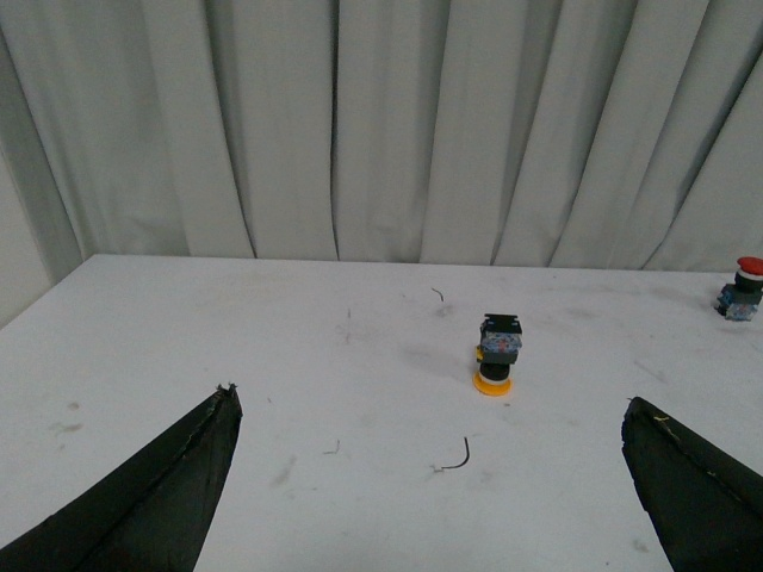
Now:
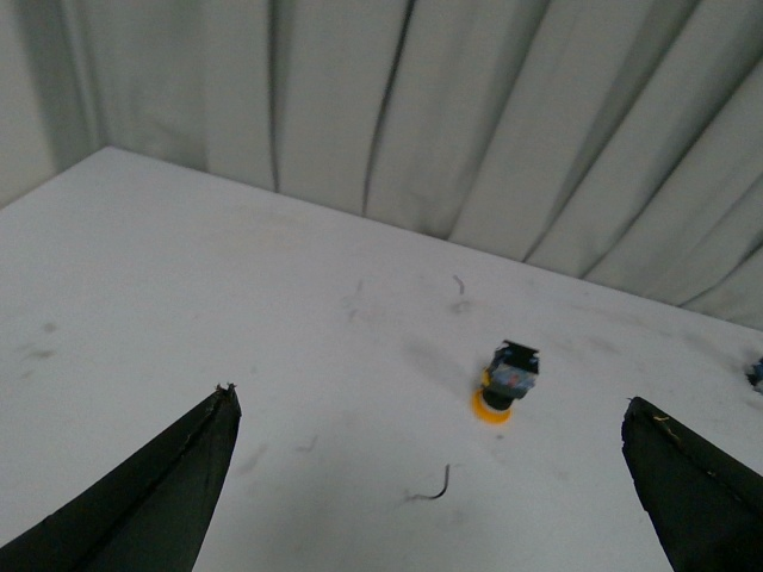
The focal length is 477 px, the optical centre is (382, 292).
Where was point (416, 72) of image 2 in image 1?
[352, 120]
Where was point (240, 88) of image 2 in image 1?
[205, 171]
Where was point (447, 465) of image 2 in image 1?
[465, 437]
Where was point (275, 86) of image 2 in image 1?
[236, 162]
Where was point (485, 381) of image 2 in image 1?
[479, 356]
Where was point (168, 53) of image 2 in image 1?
[138, 157]
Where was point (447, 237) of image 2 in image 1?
[418, 260]
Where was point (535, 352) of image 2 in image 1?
[515, 317]
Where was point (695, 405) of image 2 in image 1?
[677, 342]
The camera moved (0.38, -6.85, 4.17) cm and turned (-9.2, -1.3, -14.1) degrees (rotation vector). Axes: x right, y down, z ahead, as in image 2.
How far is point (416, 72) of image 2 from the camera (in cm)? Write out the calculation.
In image 1: (352, 120)
Lens distortion: small
Corrected for the turn = (352, 120) rotated by (9.2, 1.3, 14.1) degrees = (417, 27)
Parallax in y = 27 - 72 = -45 px
Pixels from centre = 27 - 292 = -265 px
Depth = (focal length × move down - pixels from centre × move ahead) / parallax = (477 × (-6.85) - (-265) × 4.17) / (-45) = (-3267.45 - (-1105.05)) / (-45) = -2162.4 / (-45) = 48.1 cm
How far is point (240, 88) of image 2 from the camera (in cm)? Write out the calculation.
In image 1: (205, 171)
Lens distortion: small
Corrected for the turn = (205, 171) rotated by (9.2, 1.3, 14.1) degrees = (253, 46)
Parallax in y = 46 - 88 = -42 px
Pixels from centre = 46 - 292 = -246 px
Depth = (focal length × move down - pixels from centre × move ahead) / parallax = (477 × (-6.85) - (-246) × 4.17) / (-42) = (-3267.45 - (-1025.82)) / (-42) = -2241.63 / (-42) = 53.4 cm
